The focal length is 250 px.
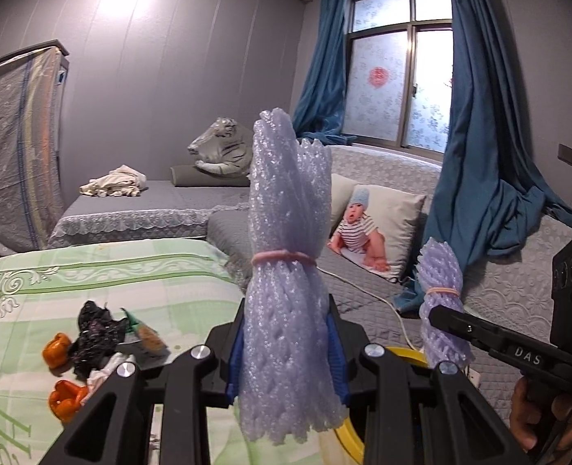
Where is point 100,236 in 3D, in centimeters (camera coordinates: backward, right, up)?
(-109.9, -100.8, -1.2)

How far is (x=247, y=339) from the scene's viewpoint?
0.267 feet

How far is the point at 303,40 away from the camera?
2.141m

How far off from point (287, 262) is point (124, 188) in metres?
1.818

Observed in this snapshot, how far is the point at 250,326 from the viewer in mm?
84

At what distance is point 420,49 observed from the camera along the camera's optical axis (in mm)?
1291

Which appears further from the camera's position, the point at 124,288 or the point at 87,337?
the point at 124,288

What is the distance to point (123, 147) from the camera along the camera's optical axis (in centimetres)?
176.2

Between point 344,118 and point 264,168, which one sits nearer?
point 264,168

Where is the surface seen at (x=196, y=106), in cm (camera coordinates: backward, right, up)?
(-198.1, -81.5, 115.4)

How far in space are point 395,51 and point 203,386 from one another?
87.54 inches

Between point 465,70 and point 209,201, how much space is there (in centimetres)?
168.8

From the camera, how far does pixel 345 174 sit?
4.684ft

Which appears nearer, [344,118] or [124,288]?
[124,288]

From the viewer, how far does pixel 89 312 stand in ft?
0.952

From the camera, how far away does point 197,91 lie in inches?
75.96

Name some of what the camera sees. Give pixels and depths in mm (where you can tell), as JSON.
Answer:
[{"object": "pink rubber band", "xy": [286, 256]}, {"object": "green-edged packet", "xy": [143, 332], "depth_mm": 279}, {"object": "crumpled black wrapper", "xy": [95, 332], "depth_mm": 253}]

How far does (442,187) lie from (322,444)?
0.991 m
